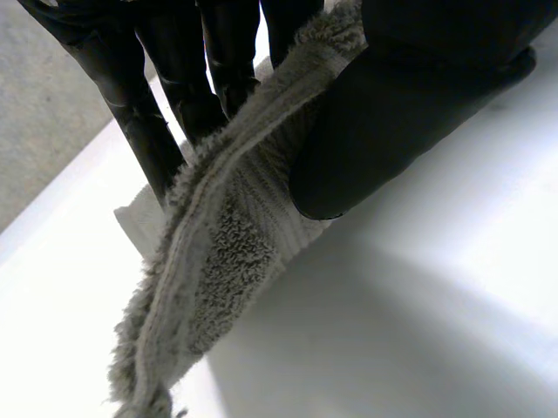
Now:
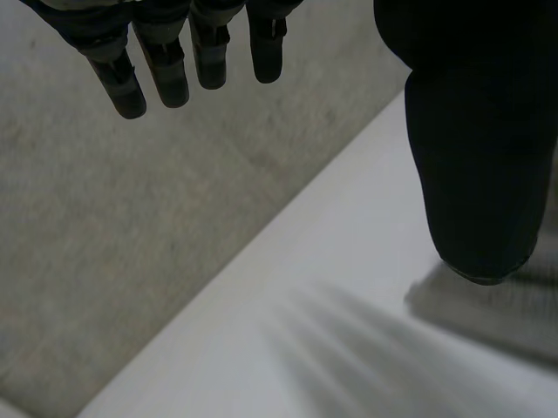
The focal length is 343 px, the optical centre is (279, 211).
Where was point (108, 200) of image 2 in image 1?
out of view
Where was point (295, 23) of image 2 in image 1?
out of view
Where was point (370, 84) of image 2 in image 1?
out of view
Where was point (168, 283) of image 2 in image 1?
[50, 136]
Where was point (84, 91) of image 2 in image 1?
out of view
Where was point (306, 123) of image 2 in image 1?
out of view
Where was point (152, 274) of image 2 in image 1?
[29, 127]
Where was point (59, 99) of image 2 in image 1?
out of view
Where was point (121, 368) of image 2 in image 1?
[12, 218]
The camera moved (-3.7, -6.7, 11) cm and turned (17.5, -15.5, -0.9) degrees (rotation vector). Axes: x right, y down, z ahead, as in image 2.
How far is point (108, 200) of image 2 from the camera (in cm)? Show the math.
Match in image 1: out of view, so can't triangulate
Estimated depth: about 59.3 cm
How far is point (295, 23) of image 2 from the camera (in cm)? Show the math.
Match in image 1: out of view, so can't triangulate
Estimated depth: about 68.6 cm
